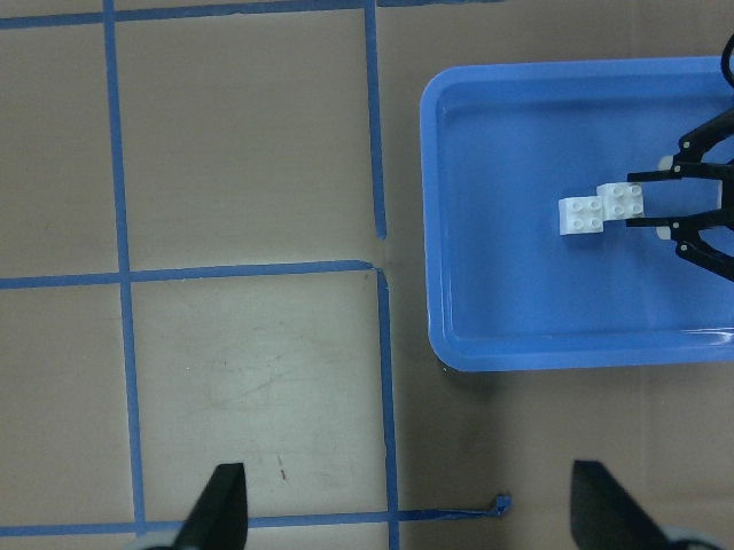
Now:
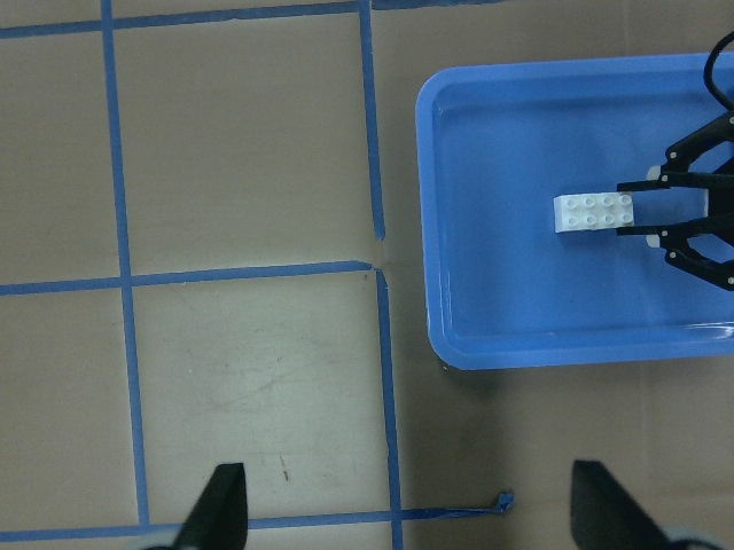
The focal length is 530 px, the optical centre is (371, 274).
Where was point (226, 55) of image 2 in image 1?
[229, 50]
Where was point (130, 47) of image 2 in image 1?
[131, 40]
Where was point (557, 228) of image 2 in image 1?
[562, 230]
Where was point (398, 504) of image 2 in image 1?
[395, 505]
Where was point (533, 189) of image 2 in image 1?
[537, 191]
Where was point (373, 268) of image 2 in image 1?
[374, 268]
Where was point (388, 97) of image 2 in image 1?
[391, 95]
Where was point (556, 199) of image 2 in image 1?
[561, 202]
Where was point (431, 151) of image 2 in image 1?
[435, 151]
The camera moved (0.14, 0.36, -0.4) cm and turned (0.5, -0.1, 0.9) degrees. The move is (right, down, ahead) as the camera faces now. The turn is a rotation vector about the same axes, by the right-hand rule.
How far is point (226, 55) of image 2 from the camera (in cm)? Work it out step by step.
Match in image 1: (229, 50)
Lens distortion: small
Corrected for the turn = (229, 50) rotated by (-0.5, 0.1, -0.9) degrees = (227, 58)
Shift in y = 58 - 55 = 3 px, too small to triangulate
Depth by eye ≈ 50.1 cm
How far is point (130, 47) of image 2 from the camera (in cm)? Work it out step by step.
Match in image 1: (131, 40)
Lens distortion: small
Corrected for the turn = (131, 40) rotated by (-0.5, 0.1, -0.9) degrees = (129, 49)
Shift in y = 49 - 47 = 2 px, too small to triangulate
Depth by eye ≈ 50.2 cm
